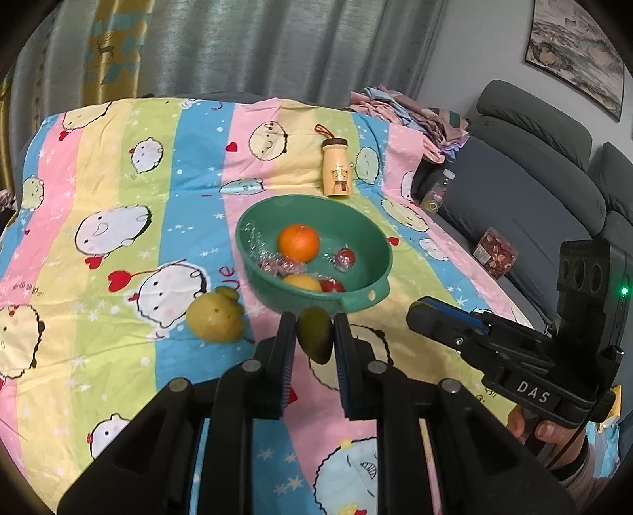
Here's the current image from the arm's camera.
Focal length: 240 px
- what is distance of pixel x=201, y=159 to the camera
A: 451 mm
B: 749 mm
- A
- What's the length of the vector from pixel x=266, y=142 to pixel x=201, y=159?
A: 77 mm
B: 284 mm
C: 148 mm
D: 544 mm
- C
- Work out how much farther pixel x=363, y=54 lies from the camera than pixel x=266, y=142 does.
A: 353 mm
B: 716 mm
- A
